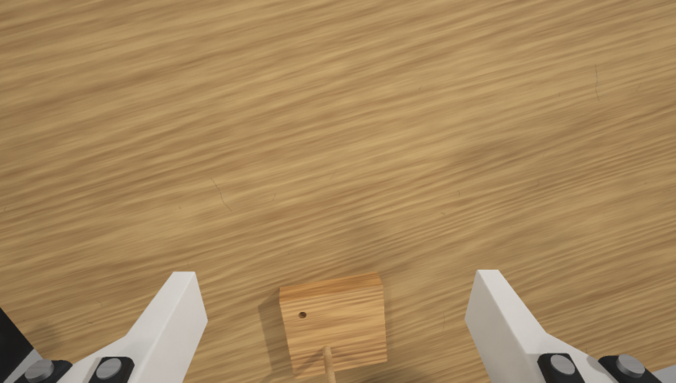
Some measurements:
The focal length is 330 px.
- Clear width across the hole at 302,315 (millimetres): 6 mm
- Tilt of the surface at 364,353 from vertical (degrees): 90 deg
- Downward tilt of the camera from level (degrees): 68 deg
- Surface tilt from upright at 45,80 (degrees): 90 deg
